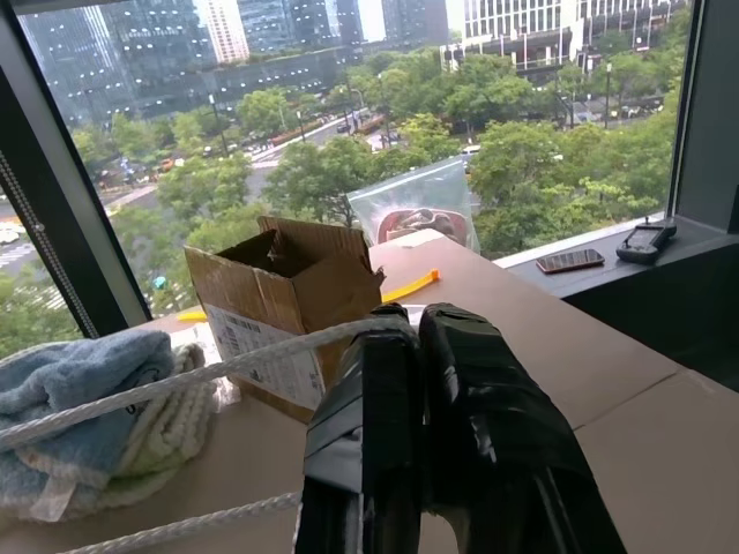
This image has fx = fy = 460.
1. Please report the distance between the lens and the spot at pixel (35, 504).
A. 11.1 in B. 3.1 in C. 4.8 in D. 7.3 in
A
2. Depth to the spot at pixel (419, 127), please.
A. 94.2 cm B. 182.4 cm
A
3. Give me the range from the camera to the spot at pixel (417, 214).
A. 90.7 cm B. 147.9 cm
A
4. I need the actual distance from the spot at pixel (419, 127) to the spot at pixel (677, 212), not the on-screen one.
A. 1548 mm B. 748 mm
B
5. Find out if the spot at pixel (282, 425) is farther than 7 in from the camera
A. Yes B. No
A
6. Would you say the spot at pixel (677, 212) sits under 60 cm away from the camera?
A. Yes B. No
B
